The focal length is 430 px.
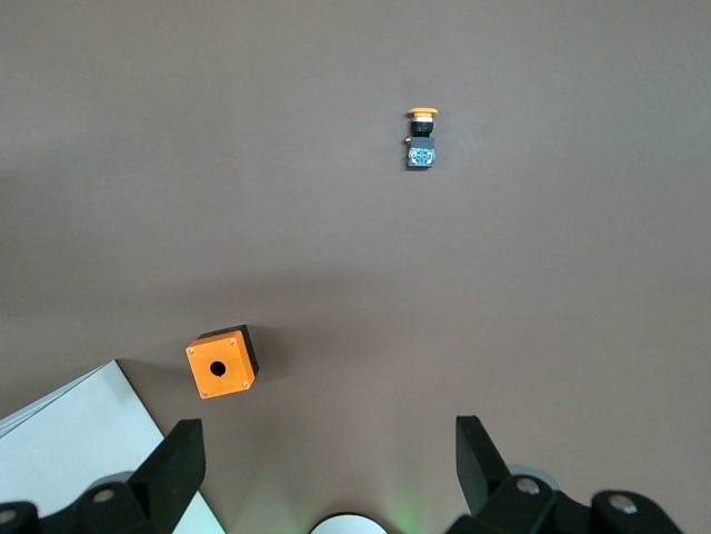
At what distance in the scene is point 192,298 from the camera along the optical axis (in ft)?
2.104

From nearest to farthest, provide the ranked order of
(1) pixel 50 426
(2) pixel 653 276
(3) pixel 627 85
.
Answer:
(1) pixel 50 426 → (3) pixel 627 85 → (2) pixel 653 276

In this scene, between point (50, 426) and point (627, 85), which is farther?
point (627, 85)

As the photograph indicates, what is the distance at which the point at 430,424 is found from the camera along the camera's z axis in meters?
0.676

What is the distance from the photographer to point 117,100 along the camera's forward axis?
1.949 feet

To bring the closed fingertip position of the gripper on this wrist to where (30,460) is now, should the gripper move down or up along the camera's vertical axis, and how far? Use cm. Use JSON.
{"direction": "down", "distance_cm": 14.1}

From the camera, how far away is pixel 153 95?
1.945ft

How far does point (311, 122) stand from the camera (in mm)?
599

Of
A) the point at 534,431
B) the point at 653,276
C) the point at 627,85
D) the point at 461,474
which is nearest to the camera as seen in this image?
the point at 461,474

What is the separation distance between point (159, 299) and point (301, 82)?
0.377 m

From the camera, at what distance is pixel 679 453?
0.685 m

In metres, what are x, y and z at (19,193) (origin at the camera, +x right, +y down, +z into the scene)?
(-0.489, -0.109, 0.614)

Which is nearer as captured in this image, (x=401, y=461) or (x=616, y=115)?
(x=616, y=115)

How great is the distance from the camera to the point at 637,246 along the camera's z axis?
0.628 meters

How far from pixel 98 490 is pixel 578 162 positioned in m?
0.662

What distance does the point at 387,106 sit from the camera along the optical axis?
23.40 inches

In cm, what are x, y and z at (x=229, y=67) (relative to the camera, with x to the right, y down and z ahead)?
(-17.7, -27.6, 58.6)

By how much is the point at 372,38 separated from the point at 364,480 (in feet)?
2.177

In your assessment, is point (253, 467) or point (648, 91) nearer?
point (648, 91)

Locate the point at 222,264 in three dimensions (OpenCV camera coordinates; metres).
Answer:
(-0.199, -0.007, 0.633)

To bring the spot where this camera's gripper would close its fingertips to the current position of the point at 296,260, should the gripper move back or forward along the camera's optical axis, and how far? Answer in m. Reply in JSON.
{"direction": "forward", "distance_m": 0.468}

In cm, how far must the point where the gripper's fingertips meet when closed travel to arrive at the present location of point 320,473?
59.5

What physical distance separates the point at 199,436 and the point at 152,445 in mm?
582

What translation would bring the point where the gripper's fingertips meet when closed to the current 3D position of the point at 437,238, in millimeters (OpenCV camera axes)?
(126, -104, 463)

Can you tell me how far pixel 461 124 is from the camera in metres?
0.599

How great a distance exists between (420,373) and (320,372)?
15.4cm

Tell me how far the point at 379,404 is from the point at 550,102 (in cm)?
50.6
